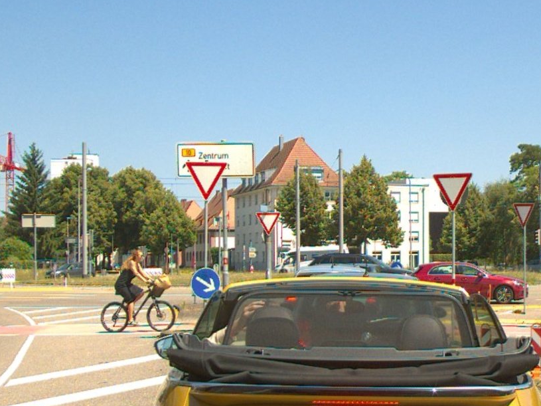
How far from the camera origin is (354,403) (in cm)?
337

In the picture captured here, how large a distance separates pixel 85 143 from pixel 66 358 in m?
54.9

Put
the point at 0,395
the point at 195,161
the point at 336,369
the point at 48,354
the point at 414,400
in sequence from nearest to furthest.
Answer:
the point at 414,400 → the point at 336,369 → the point at 0,395 → the point at 48,354 → the point at 195,161

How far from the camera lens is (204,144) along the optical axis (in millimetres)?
25703

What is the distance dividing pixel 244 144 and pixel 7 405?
14251mm

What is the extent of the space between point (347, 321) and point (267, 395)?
52.4 inches

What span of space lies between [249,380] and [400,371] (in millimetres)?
514

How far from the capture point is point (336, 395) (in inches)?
135

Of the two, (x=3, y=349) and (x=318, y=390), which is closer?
(x=318, y=390)

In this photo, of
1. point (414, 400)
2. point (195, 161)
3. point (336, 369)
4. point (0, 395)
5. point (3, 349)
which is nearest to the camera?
point (414, 400)

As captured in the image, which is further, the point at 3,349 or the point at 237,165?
the point at 237,165

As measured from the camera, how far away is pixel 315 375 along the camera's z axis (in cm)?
366

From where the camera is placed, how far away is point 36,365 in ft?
55.6

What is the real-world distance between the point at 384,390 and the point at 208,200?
1820cm

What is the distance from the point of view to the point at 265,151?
2559cm

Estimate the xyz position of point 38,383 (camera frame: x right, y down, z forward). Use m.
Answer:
(-3.07, 2.28, 14.42)

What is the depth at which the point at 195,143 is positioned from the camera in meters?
25.7

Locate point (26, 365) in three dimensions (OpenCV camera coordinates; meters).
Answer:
(-3.80, 2.43, 17.07)

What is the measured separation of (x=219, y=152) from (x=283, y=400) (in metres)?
22.4

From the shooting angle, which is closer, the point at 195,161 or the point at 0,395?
the point at 0,395

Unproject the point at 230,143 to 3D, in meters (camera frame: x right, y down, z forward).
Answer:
(-0.94, -1.33, 25.70)

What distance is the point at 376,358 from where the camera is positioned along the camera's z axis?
3725 mm

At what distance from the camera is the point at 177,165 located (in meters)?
25.2
